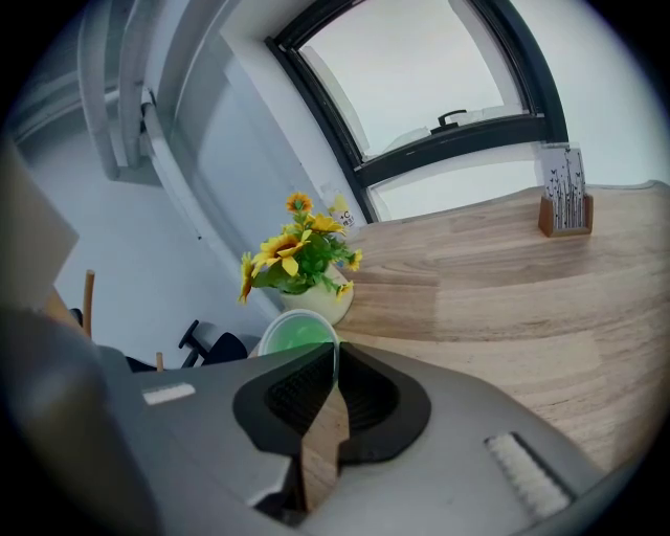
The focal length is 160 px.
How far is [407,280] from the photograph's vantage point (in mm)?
249

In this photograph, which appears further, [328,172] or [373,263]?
[328,172]

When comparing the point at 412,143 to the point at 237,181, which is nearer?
the point at 412,143

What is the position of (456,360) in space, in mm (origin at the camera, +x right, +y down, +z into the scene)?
(121, 98, 123)

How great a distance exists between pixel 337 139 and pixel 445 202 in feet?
1.861

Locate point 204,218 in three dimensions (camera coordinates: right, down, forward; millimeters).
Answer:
(-730, -252, 699)

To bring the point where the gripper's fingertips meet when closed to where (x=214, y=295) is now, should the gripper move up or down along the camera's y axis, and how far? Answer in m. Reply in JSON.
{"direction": "down", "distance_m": 0.196}

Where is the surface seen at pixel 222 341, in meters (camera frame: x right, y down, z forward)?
(-0.819, 0.552, 0.911)

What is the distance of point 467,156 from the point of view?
0.462 metres

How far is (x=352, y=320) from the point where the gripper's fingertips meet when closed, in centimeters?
13.9

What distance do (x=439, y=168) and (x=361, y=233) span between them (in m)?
0.477

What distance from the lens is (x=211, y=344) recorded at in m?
0.963

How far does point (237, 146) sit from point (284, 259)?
71.2 centimetres

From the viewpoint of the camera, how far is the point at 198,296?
95.8 cm

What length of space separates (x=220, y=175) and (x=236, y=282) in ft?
2.068

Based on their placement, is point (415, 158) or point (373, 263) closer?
point (373, 263)

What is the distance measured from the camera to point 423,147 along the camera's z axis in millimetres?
498

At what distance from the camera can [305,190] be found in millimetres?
522

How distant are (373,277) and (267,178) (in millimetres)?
585

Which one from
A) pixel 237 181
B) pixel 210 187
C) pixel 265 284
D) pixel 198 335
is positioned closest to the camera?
pixel 265 284

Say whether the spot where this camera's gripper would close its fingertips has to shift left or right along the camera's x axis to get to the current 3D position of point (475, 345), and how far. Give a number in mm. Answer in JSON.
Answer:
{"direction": "right", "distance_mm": 150}

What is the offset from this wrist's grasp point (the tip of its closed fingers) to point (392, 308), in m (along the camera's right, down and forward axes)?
(0.087, 0.012, 0.115)

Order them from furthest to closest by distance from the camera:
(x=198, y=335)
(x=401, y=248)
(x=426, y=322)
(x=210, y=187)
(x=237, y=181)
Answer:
(x=198, y=335) > (x=210, y=187) > (x=237, y=181) > (x=401, y=248) > (x=426, y=322)

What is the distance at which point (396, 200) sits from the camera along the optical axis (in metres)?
0.729

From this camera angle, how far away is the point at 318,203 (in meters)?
0.533

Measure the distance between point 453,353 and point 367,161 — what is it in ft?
2.498

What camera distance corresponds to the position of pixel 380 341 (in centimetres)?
18.8
